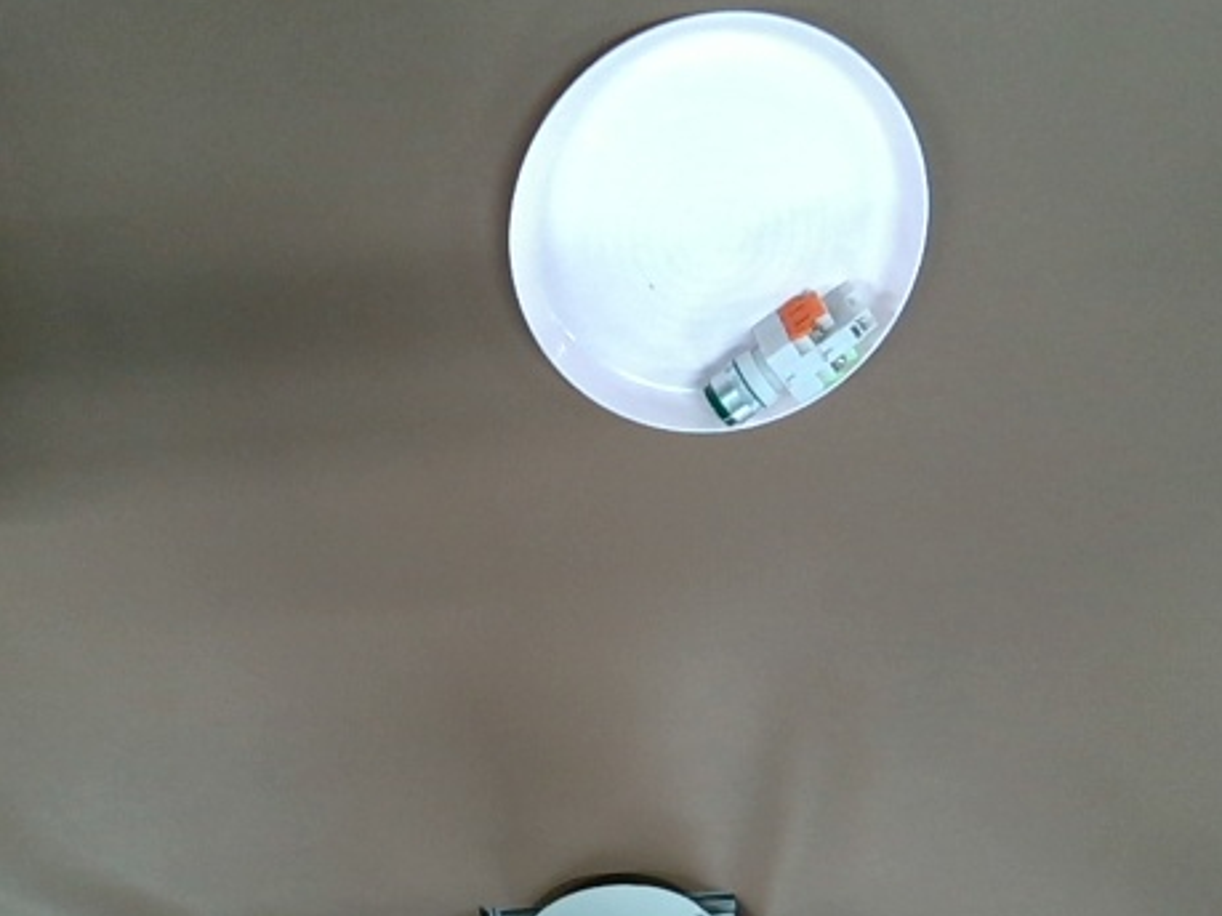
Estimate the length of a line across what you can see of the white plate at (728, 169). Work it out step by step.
Real size ≈ 18.4 cm
Edges: (532, 327), (896, 96)
Size in the image = √((896 - 532)² + (327 - 96)²) = 431 px
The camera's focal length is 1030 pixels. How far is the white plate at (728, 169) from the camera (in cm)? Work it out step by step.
Depth = focal length × real size / size in the image = 1030 × 18.4 / 431 = 44.0 cm
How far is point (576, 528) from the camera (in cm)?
56.1
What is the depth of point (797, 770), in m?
0.685
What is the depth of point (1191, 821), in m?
0.739
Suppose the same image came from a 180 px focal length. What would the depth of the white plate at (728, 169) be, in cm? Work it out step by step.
Depth = focal length × real size / size in the image = 180 × 18.4 / 431 = 7.7 cm
